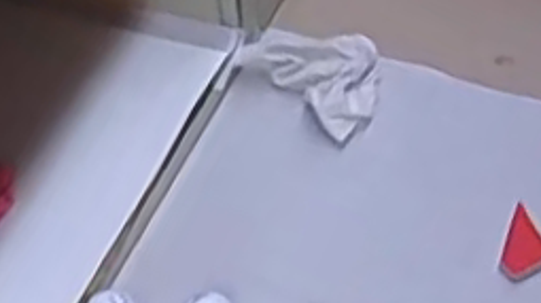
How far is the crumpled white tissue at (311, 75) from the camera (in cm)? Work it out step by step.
Edges: (266, 31), (373, 115)
Real size ≈ 6.7 cm
Size in pixels = √((373 - 266)² + (115 - 31)²) = 136 px
Focal length ≈ 1200 px
Distance = focal length · real size / size in pixels = 1200 · 6.7 / 136 = 59.1 cm
